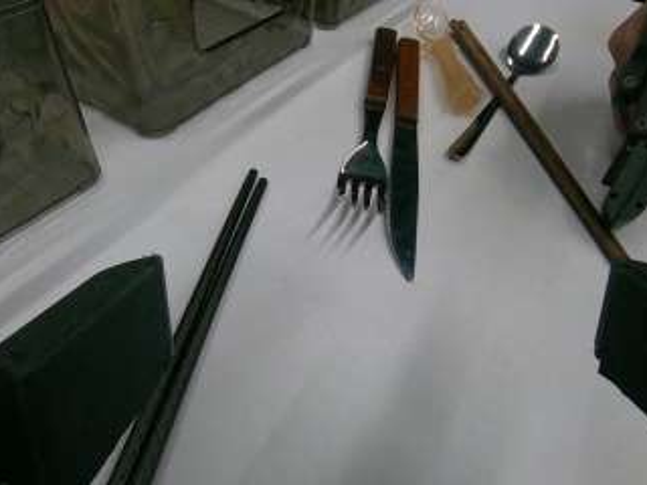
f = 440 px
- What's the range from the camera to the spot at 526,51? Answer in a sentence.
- The depth of the spot at 526,51 is 0.307 m.
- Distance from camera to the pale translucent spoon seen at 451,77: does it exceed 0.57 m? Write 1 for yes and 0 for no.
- 0
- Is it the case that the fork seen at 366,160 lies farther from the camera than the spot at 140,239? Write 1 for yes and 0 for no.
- 1
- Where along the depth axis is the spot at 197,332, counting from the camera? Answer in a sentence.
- The distance from the camera to the spot at 197,332 is 0.152 m.
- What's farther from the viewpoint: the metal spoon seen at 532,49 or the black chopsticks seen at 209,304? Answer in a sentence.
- Given the metal spoon seen at 532,49 and the black chopsticks seen at 209,304, the farther one from the lens is the metal spoon.
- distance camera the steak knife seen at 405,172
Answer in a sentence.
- The steak knife seen at 405,172 has a depth from the camera of 0.216 m.
